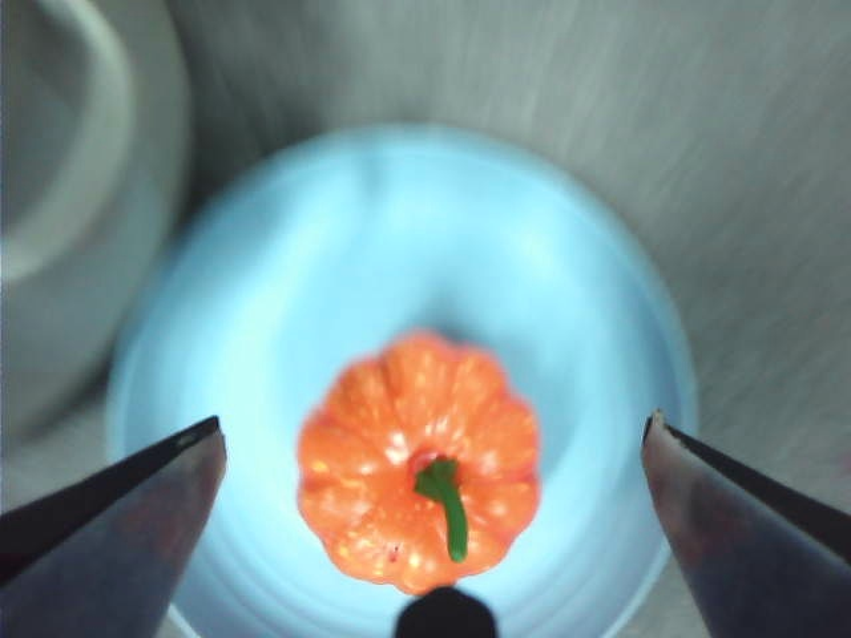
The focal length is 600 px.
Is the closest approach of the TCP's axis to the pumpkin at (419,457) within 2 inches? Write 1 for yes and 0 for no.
1
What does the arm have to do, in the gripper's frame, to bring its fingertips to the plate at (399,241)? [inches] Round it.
1 left; 1 up; 5 forward
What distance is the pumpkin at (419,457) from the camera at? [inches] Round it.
7
